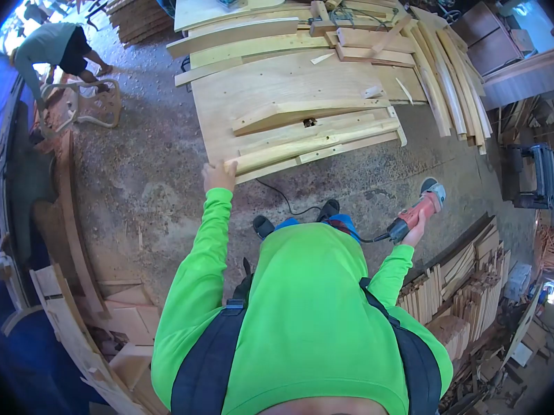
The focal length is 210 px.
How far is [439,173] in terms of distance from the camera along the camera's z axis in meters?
1.461

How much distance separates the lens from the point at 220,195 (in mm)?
544

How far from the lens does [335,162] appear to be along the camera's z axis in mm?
1465

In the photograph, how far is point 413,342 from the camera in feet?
0.634

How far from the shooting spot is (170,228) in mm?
1409

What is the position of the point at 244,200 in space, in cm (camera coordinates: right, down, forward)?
(-21.6, -4.4, 142.7)

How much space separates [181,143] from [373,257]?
1.652m

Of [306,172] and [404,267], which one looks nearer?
[404,267]

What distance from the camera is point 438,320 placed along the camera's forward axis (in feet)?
4.298

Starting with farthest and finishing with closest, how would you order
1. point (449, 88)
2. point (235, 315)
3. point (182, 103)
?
point (182, 103) > point (449, 88) > point (235, 315)

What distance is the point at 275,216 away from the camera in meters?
1.442

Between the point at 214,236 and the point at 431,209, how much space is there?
589 mm

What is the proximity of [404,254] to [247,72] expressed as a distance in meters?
0.765

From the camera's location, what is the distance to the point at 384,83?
71.4cm

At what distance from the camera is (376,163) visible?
4.842ft

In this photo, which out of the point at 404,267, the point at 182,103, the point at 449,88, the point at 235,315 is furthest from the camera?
the point at 182,103

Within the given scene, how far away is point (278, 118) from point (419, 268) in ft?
5.535

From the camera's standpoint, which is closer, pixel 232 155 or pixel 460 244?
pixel 232 155

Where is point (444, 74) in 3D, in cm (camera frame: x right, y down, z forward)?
(79.9, -62.4, 61.7)

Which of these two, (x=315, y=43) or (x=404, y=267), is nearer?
(x=404, y=267)

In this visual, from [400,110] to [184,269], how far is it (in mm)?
1889

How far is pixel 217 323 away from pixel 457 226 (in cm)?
218.6

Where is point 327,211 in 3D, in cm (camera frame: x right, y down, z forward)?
(35.9, 2.8, 147.8)
